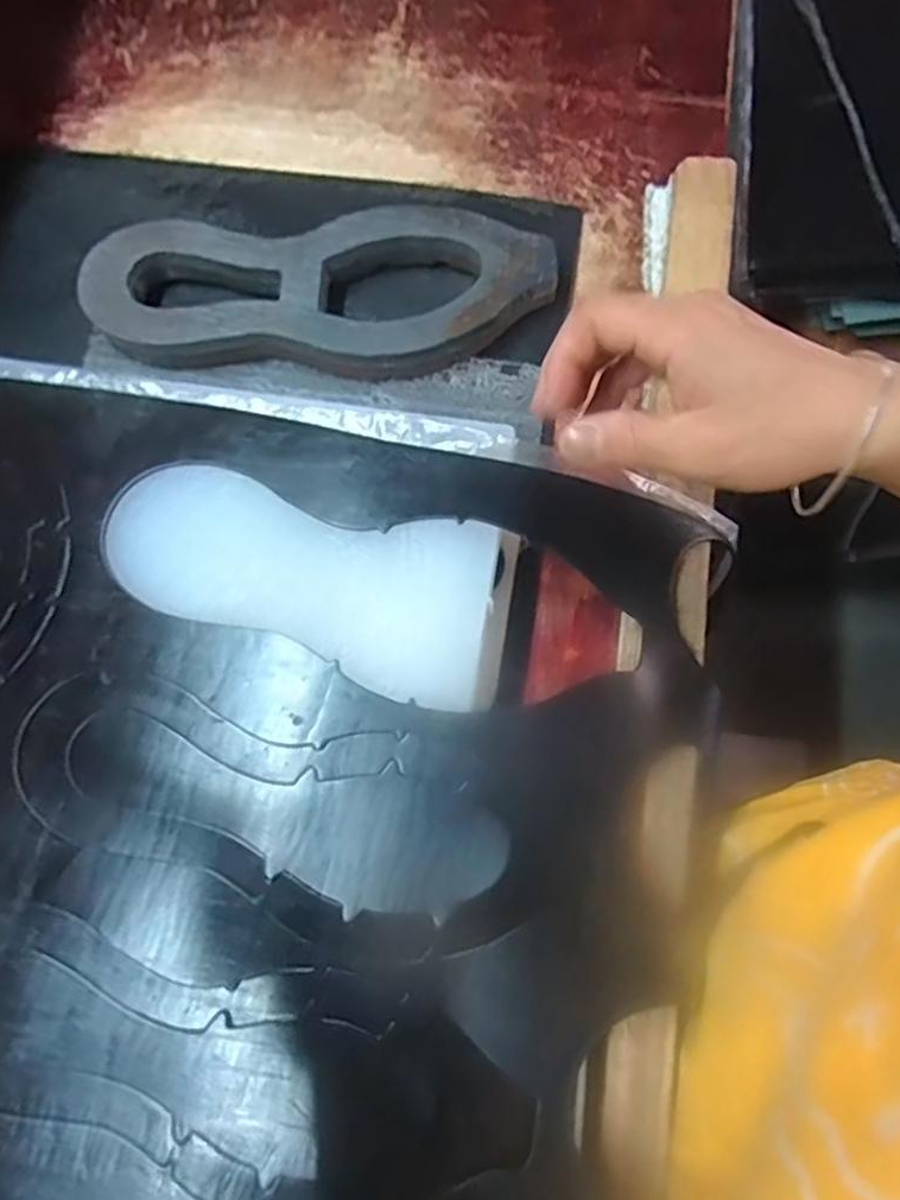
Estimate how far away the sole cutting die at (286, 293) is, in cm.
39.0
